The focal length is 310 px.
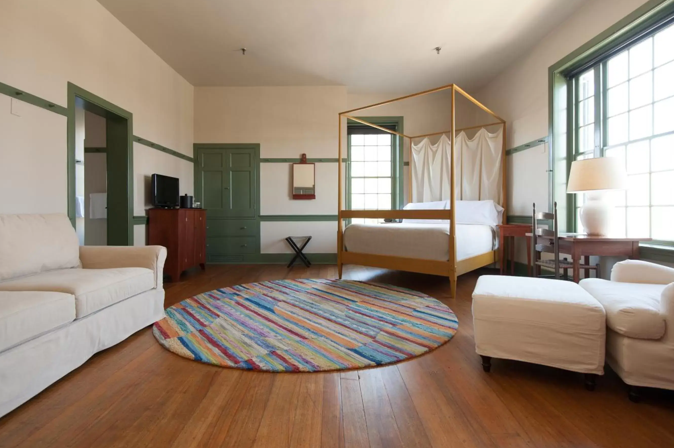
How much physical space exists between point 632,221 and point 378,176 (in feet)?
11.7

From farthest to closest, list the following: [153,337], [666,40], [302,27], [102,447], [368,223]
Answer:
1. [368,223]
2. [302,27]
3. [666,40]
4. [153,337]
5. [102,447]

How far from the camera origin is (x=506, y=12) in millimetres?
3318

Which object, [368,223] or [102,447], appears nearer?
[102,447]

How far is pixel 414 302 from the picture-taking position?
3083mm

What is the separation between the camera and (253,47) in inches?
158

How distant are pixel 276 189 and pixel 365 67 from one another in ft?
8.01

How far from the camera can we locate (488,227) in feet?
13.4

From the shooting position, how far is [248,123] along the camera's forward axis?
533 cm

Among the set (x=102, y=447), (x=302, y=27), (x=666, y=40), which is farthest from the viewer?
(x=302, y=27)

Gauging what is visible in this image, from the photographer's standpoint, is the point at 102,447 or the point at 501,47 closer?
the point at 102,447

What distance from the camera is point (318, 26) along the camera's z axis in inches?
141

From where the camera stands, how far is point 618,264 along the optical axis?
86.1 inches

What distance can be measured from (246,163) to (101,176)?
208 cm

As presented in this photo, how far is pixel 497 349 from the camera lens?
178 centimetres

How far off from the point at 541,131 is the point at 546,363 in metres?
3.36

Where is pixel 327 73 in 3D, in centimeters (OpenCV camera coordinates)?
(-17, -241, 487)

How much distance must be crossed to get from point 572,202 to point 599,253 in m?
1.28

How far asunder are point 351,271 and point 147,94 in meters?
3.76

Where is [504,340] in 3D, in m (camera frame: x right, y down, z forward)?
(0.92, 0.64, 1.77)

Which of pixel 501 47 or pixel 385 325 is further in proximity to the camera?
pixel 501 47

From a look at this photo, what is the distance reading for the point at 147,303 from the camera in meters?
2.36

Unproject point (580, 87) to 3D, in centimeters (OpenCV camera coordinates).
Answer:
(281, -160, 364)
